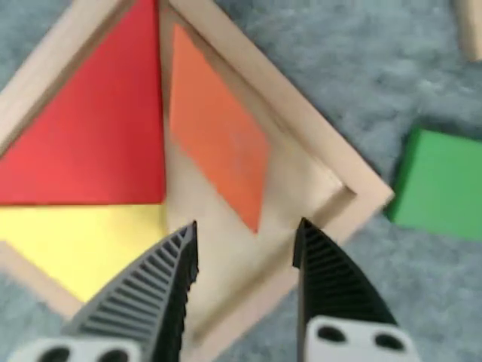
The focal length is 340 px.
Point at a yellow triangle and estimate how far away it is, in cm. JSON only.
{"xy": [83, 241], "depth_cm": 12.5}
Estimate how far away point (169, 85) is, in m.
0.12
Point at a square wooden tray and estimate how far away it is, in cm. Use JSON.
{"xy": [301, 113], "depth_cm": 11.6}
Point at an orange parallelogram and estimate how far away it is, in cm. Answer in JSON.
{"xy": [219, 143], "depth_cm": 11.6}
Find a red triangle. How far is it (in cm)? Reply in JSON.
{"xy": [99, 128], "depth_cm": 11.5}
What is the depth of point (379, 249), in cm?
13.8
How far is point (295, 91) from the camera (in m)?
0.12
